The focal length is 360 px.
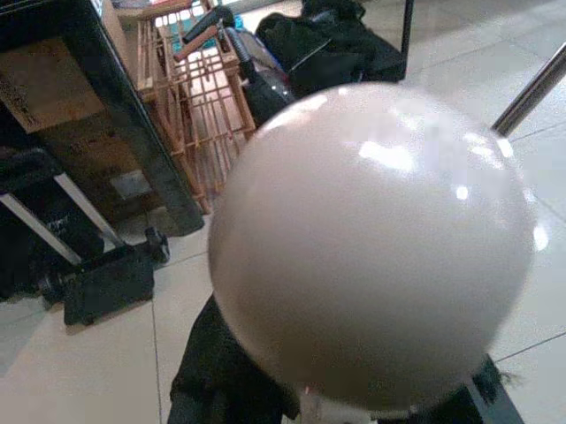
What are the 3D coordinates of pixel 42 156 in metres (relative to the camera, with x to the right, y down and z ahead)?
(-0.519, -0.113, 0.765)

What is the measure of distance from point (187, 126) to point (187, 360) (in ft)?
3.596

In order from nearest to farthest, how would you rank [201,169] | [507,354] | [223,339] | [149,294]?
[223,339] < [507,354] < [149,294] < [201,169]

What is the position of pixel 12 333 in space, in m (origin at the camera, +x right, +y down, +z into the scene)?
(-0.748, 0.337, 0.981)

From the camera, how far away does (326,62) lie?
1072 mm

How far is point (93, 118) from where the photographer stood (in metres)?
0.943

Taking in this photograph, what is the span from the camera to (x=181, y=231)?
3.660 feet

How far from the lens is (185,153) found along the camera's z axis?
98.1 cm

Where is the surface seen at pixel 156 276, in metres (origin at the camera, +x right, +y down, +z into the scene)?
(-0.371, 0.188, 1.032)

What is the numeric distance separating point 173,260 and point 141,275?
105 millimetres

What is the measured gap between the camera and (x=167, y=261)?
1.058 meters

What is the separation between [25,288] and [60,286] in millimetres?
146

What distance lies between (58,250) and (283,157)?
1.052 metres

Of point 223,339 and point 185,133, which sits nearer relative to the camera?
point 223,339

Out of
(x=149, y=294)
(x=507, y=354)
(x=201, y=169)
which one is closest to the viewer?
(x=507, y=354)

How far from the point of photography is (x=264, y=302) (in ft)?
0.197

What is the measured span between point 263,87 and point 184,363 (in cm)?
109.9

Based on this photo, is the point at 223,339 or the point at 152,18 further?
the point at 152,18

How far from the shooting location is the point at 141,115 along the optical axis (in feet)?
2.735

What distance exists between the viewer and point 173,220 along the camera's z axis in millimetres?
1069

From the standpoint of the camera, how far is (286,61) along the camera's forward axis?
3.660 ft

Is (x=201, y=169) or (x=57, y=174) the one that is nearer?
(x=57, y=174)
